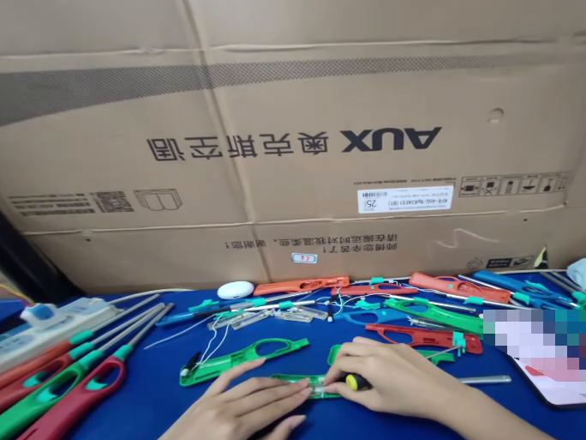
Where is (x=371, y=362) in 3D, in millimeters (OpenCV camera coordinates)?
(70, 171, 223)

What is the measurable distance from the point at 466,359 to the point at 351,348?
15.4cm

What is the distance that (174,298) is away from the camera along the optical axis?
0.53 m

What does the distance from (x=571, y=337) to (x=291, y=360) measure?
0.37 metres

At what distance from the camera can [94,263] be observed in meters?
0.55

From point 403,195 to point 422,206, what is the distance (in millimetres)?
37

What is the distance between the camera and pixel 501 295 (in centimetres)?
37.3

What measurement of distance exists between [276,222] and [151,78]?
0.27 meters

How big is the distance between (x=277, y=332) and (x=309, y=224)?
218 millimetres

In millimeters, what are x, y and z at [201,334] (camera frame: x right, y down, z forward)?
(-128, 220, 411)

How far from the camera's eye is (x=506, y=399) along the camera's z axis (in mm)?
222

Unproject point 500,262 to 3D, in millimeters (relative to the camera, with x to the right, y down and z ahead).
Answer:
(393, 103, 445)

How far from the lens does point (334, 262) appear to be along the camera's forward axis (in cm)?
48.4

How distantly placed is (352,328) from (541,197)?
395mm

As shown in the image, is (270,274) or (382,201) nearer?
(382,201)

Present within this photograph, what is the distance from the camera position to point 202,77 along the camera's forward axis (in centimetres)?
38.3

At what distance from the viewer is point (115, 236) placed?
1.680 ft

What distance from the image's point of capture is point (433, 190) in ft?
1.28

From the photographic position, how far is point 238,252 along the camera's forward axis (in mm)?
494
